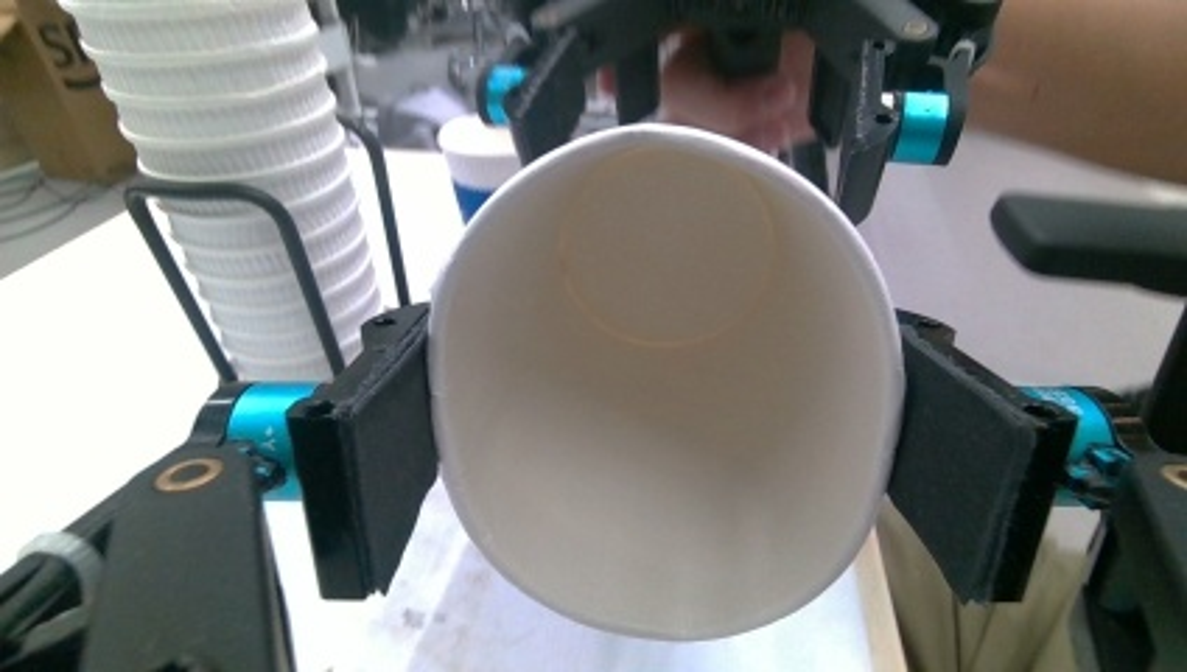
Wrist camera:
Exceeds 4 cm in width: the cup seen at x=664, y=357? True or false?
Answer:
true
Along the viewing direction, how far away is the cup seen at x=664, y=357? A rough figure will do.
Answer:
roughly 16 cm
